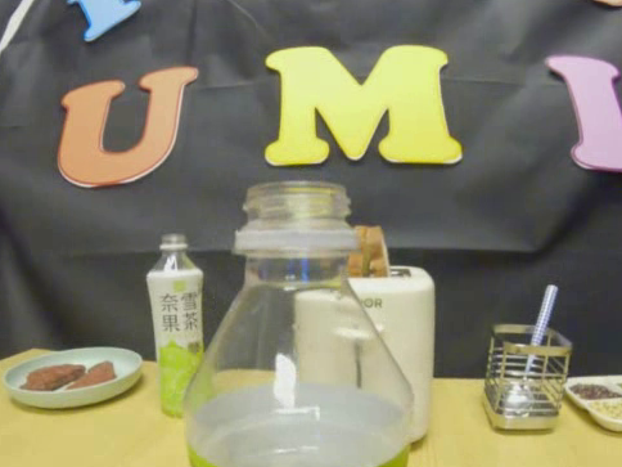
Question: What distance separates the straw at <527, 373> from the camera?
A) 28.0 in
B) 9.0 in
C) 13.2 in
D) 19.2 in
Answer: C

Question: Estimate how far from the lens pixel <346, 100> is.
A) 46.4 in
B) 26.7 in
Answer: B

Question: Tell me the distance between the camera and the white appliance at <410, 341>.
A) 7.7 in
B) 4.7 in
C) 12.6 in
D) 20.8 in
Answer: C

